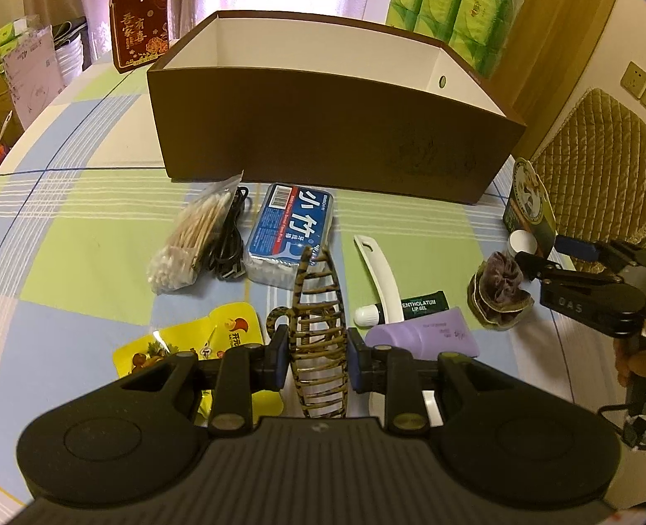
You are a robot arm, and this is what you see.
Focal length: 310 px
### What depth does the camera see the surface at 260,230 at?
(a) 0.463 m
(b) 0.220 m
(b)

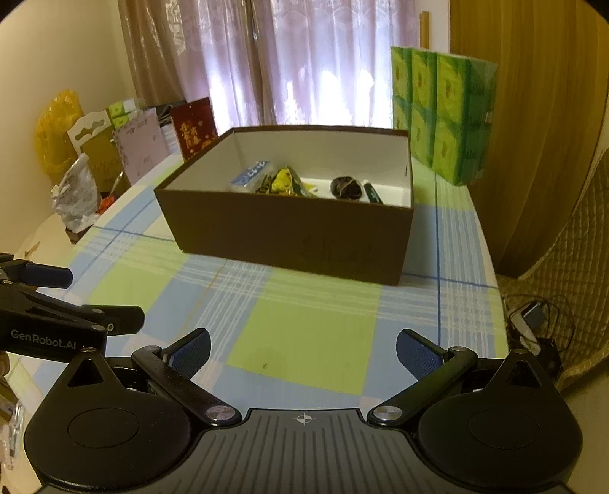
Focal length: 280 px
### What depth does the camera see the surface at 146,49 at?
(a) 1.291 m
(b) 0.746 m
(a)

